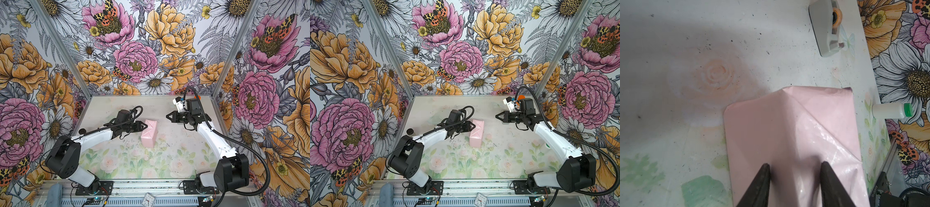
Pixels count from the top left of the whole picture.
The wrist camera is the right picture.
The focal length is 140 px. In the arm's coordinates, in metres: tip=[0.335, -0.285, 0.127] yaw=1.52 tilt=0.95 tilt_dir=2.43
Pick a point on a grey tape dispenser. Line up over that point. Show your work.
Grey tape dispenser: at (825, 26)
Spot straight below the gripper: (794, 172)
Offset right in the picture ≈ 0.161 m
Offset up in the picture ≈ 0.232 m
Picture right, in the arm's axes = (cos(yaw), sin(yaw)) = (cos(1.52), sin(1.52)) = (0.051, 0.999)
Picture up, in the arm's axes = (-sin(yaw), cos(yaw)) = (-0.999, 0.051)
Move = offset right × picture right + offset up × picture up = 0.161 × (0.051, 0.999) + 0.232 × (-0.999, 0.051) = (-0.224, 0.173) m
Target = tip + move = (0.335, -0.285) + (-0.224, 0.173) = (0.111, -0.112) m
Distance to move = √((-0.224)² + 0.173²) = 0.283 m
Already lined up (within 0.02 m)? 0.283 ≥ 0.02, so no
